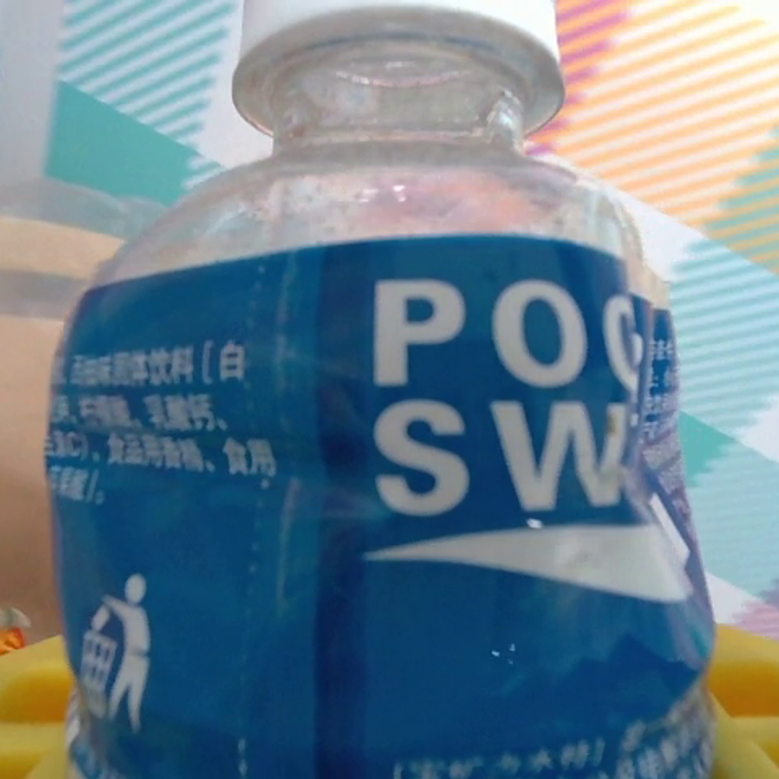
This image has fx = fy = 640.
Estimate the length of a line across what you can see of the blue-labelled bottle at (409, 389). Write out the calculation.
Actual size ≈ 6.0 cm
Endpoints: (54, 389), (641, 389)
Size in the image = 641 - 54 = 587 px
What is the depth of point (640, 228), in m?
0.325
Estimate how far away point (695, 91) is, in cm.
29.3
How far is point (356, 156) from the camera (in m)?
0.066
